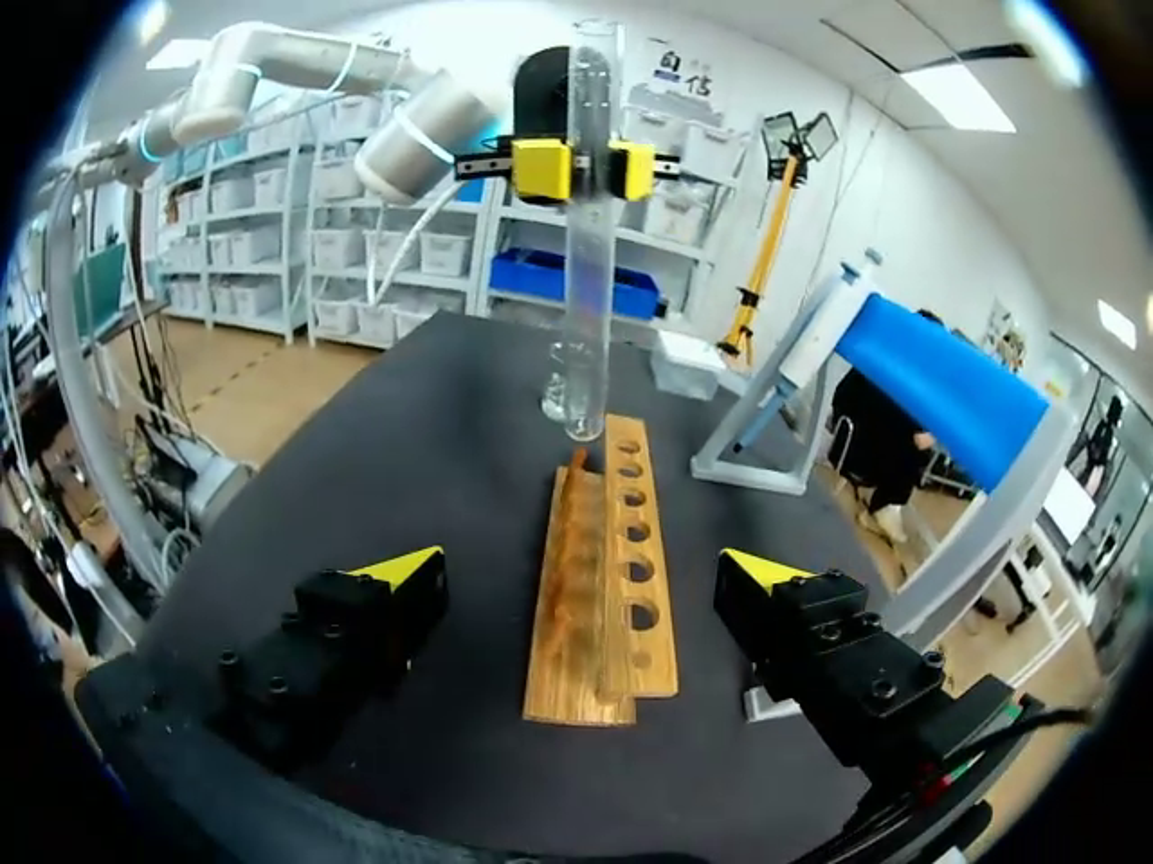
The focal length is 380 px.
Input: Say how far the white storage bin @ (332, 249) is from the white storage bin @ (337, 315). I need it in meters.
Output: 0.412 m
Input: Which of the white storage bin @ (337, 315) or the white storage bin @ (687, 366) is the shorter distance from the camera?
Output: The white storage bin @ (687, 366)
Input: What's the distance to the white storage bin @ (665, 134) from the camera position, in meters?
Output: 1.417 m
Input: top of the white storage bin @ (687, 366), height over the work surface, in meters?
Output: 0.065 m
